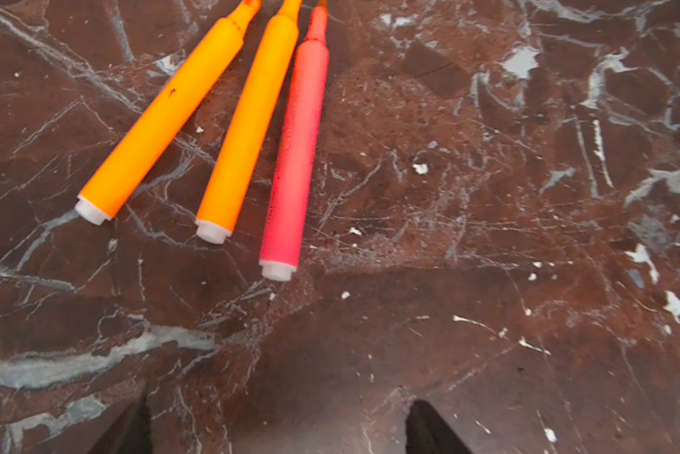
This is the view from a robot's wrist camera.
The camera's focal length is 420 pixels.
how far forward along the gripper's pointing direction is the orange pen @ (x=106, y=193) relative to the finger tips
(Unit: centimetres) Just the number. 8.4
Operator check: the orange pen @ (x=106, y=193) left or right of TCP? left
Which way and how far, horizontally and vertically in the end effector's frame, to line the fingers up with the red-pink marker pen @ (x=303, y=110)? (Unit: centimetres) right 1.2 and up 3.6
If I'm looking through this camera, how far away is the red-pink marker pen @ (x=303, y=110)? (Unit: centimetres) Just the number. 17.8
